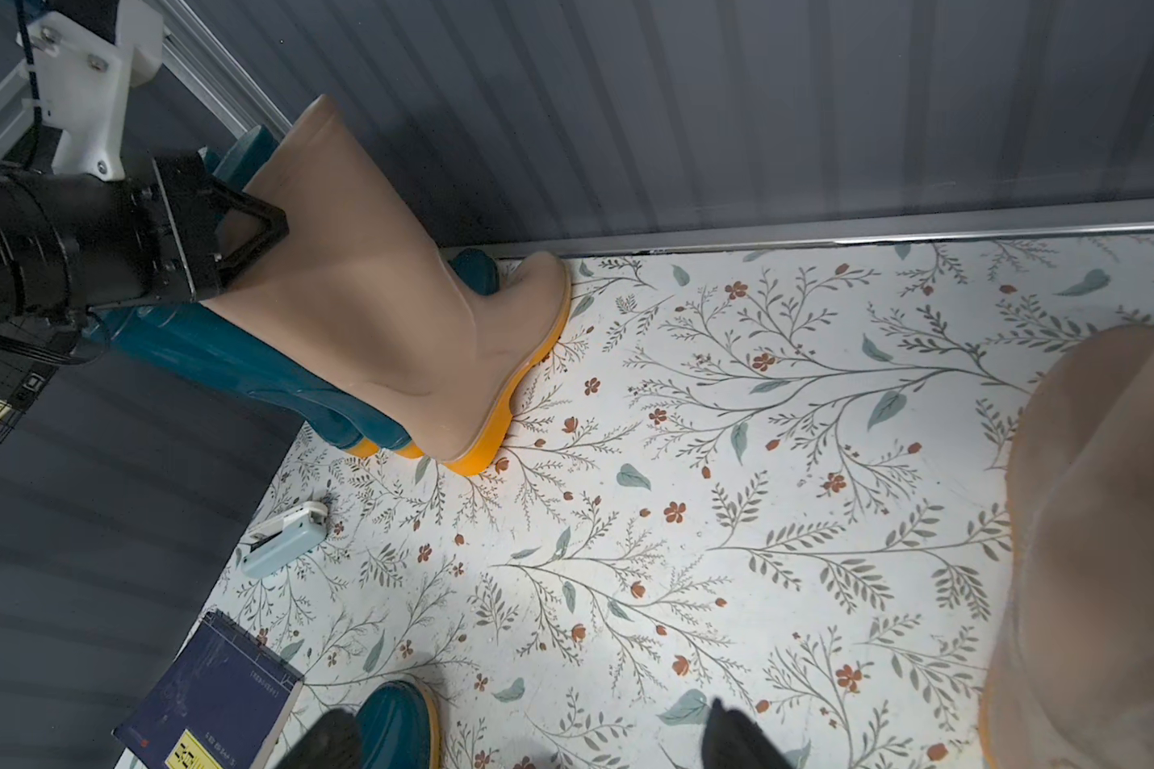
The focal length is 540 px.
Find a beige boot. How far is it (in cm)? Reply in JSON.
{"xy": [355, 300], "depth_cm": 37.8}
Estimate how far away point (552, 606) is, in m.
0.420
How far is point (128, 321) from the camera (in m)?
0.398
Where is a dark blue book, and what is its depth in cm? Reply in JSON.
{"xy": [204, 727], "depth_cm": 52.1}
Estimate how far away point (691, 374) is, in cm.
45.3
